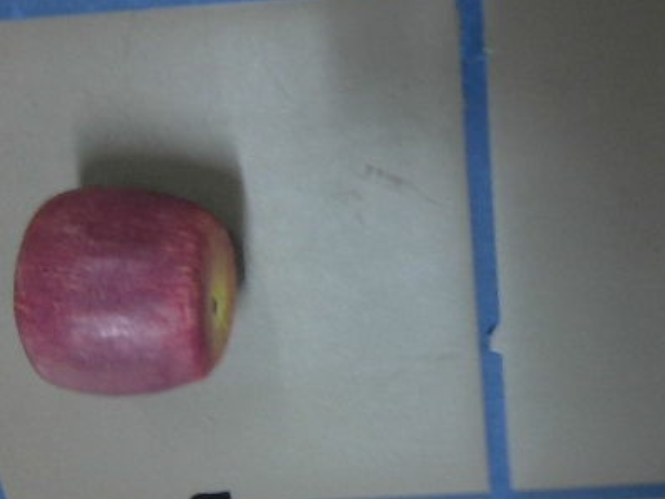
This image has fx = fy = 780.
Looking through the camera, pixel (520, 34) is about 28 cm away.
Straight-line distance, pixel (213, 34) to pixel (595, 114): 15 cm.
The depth at pixel (615, 183) is 30 cm.
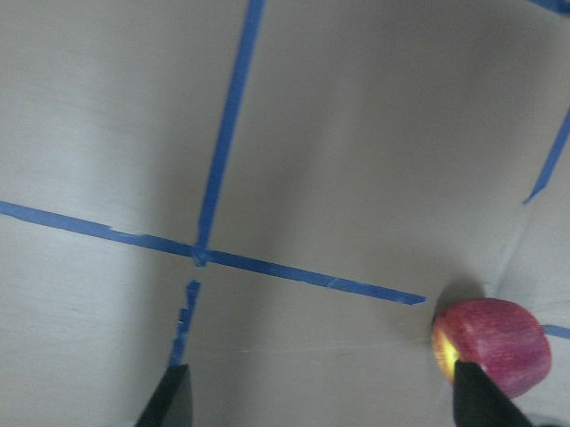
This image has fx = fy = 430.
Looking through the camera, pixel (428, 143) is about 31 cm away.
Straight-line distance, pixel (135, 395) to pixel (111, 358): 4 cm.
The depth at pixel (379, 389) is 37 cm.
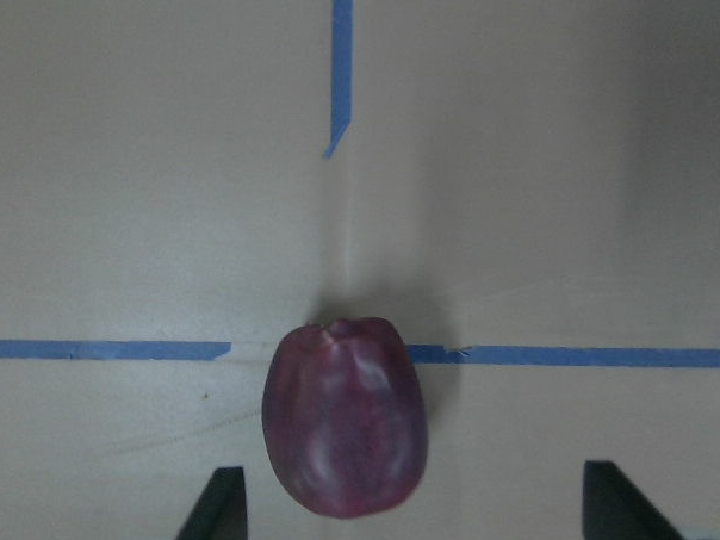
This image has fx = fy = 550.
Looking through the camera, pixel (376, 476) is about 23 cm away.
Straight-line distance, pixel (305, 361) to pixel (619, 388): 17 cm.
The depth at pixel (175, 497) is 30 cm.
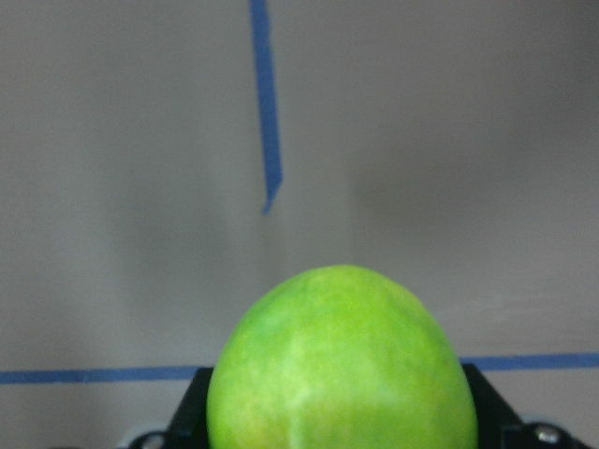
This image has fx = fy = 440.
Looking through the camera, pixel (582, 105) is about 21 cm away.
Straight-line distance, pixel (23, 267) to pixel (52, 66): 13 cm.
The depth at pixel (480, 383) is 13 cm.
